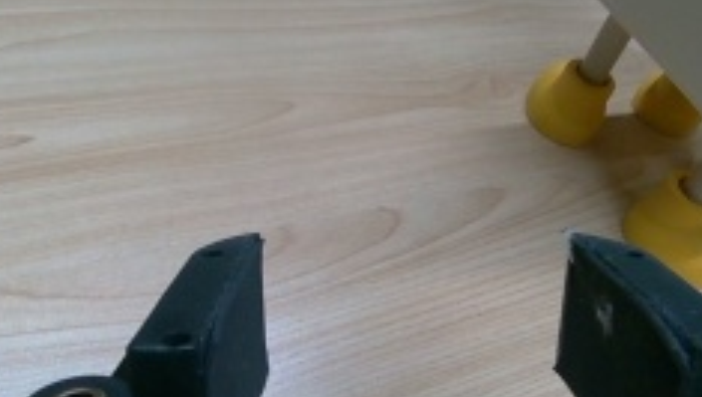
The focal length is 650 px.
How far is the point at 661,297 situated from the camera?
0.081 meters

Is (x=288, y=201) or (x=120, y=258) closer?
(x=120, y=258)

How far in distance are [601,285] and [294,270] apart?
0.136 metres

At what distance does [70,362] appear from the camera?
0.175m

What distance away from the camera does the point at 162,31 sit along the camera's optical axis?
0.277 m

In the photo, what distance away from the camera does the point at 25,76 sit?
0.241 m

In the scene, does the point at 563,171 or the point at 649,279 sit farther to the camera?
the point at 563,171

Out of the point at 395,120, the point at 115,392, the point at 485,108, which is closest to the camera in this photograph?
the point at 115,392

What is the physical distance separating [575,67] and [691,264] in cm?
9.6

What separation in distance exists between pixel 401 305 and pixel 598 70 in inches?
5.52

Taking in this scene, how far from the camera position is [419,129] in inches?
10.88

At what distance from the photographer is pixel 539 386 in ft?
0.675

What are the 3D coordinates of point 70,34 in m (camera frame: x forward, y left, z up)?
(0.262, 0.111, 0.065)

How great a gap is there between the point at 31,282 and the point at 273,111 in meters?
0.113

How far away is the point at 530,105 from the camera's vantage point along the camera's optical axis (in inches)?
11.82

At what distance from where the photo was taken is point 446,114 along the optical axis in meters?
0.288

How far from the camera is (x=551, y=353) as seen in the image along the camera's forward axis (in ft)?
0.709

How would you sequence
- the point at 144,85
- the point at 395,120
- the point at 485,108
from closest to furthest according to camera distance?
the point at 144,85
the point at 395,120
the point at 485,108

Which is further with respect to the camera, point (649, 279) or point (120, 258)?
point (120, 258)

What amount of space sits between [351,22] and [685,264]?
0.598 ft

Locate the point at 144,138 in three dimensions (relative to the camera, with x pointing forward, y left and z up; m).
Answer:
(0.236, 0.074, 0.021)

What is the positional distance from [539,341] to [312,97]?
13.3cm

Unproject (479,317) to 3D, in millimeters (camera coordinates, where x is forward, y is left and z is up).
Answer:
(219, -44, -41)
